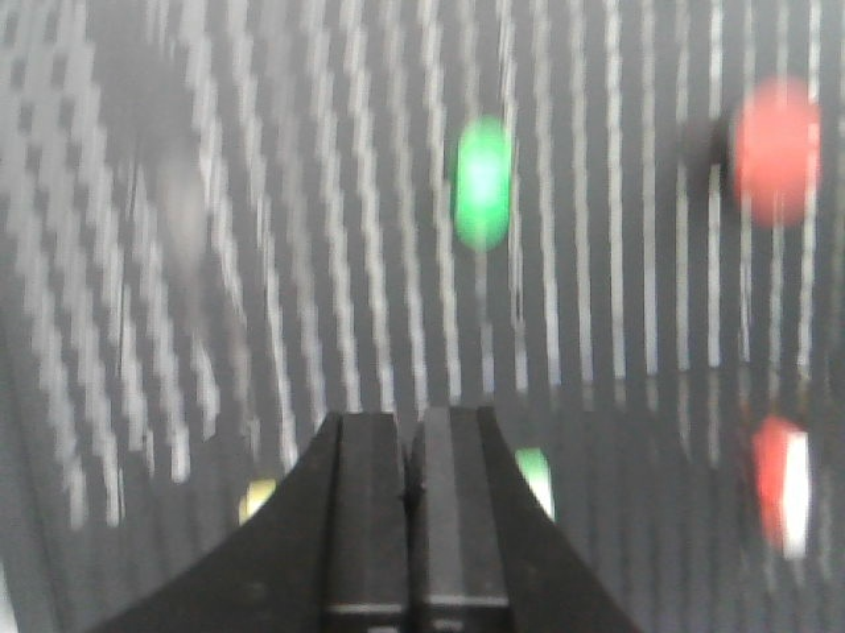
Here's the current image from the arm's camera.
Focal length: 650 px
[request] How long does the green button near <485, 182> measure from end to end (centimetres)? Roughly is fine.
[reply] ~6 centimetres
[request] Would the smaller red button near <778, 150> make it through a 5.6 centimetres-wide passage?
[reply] Yes
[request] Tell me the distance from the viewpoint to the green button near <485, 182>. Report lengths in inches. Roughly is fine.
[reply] ~10 inches
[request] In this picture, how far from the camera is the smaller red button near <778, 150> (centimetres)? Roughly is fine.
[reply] ~27 centimetres
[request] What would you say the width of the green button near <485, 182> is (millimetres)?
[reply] ~24 millimetres
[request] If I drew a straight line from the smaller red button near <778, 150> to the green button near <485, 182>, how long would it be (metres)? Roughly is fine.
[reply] ~0.12 metres
